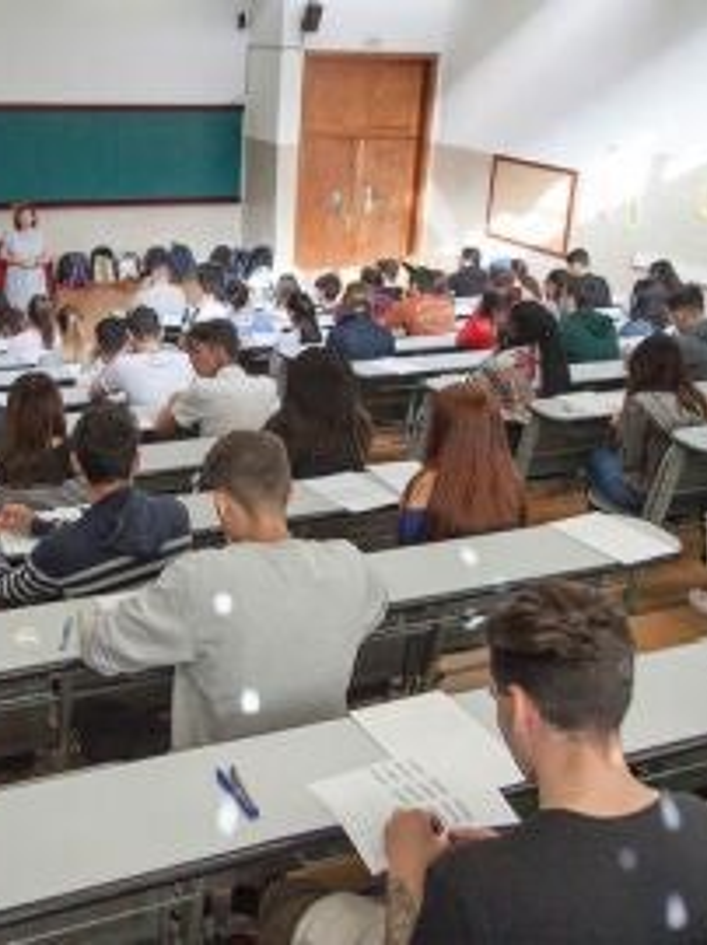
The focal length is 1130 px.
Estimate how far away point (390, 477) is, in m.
4.28
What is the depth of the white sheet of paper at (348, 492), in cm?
413.3
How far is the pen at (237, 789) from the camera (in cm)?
229.1
